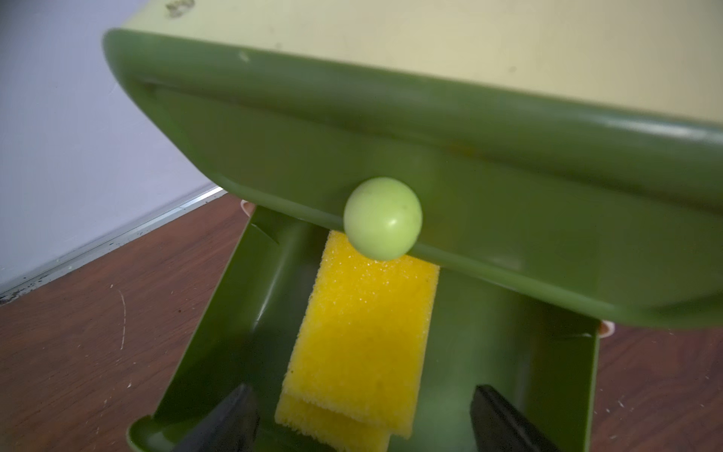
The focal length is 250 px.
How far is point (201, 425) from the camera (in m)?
0.07
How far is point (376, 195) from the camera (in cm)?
7.1
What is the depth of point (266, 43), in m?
0.06
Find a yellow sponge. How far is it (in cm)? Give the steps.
Location: (357, 356)
Opposite edges: (305, 314), (424, 351)
Apparent size = sqrt((424 - 305)^2 + (351 - 314)^2) = 125 px
Physical size: about 6.4 cm
Depth = focal length * physical size / apparent size = 250 * 6.4 / 125 = 12.8 cm
